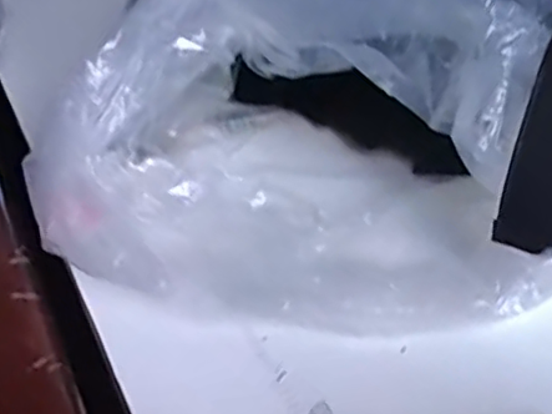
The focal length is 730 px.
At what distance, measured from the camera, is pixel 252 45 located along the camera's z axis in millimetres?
532

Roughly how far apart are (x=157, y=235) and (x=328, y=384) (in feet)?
0.477

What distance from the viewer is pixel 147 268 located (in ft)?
1.451

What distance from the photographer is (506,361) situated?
393mm

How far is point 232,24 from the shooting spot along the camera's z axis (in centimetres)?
51.8

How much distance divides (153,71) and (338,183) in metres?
0.141

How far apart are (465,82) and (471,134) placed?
3.1cm

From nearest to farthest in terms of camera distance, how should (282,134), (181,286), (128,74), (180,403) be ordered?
1. (180,403)
2. (181,286)
3. (128,74)
4. (282,134)

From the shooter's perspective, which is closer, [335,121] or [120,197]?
[120,197]

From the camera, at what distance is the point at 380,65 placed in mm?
448

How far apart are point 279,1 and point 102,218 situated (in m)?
0.173

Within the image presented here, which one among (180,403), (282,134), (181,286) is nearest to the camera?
(180,403)

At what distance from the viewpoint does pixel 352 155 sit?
1.796 ft

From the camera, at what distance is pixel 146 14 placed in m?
0.504

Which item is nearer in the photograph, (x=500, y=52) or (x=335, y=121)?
(x=500, y=52)

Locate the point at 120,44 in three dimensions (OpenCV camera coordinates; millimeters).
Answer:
(-99, -104, 500)

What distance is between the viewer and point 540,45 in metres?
0.406

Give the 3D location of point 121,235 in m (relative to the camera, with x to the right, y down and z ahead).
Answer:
(-0.091, 0.018, 0.451)

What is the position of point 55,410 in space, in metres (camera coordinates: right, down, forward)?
(-0.114, 0.106, 0.389)

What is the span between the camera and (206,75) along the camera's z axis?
0.524 meters

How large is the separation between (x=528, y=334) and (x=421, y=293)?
67 millimetres

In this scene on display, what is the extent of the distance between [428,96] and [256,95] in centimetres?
17.5

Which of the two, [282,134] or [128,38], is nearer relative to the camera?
[128,38]
